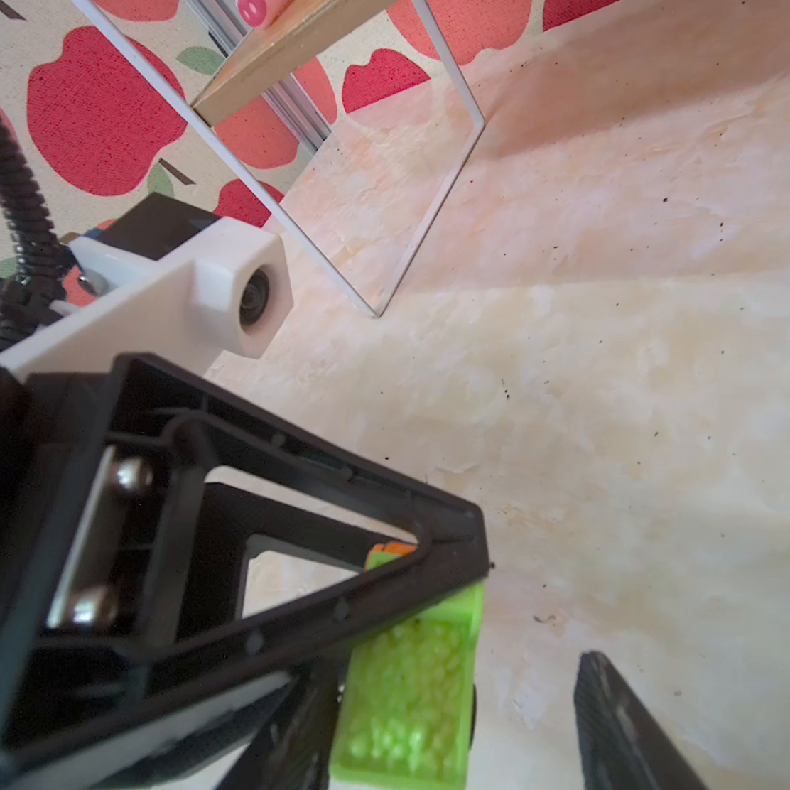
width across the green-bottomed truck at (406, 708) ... 3 centimeters
